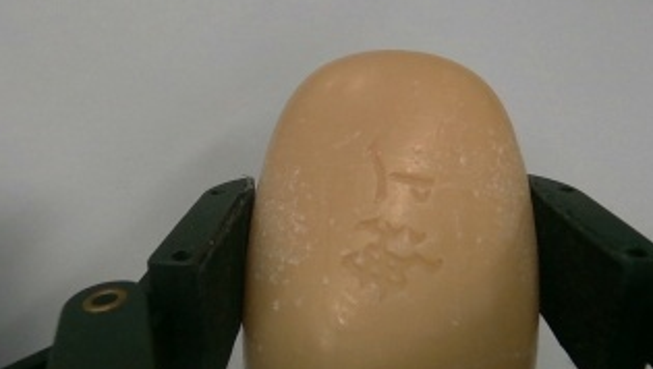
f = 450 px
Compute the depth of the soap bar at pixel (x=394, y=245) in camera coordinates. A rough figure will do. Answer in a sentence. It's about 7 centimetres away.
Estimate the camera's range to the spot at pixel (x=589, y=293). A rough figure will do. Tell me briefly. Close to 7 centimetres.
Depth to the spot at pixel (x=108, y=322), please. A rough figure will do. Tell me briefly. Approximately 6 centimetres.
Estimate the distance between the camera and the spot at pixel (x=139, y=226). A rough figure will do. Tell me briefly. Roughly 18 centimetres from the viewpoint.
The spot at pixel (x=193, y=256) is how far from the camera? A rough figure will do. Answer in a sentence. It's about 7 centimetres away.
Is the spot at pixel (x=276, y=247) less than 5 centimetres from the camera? Nope
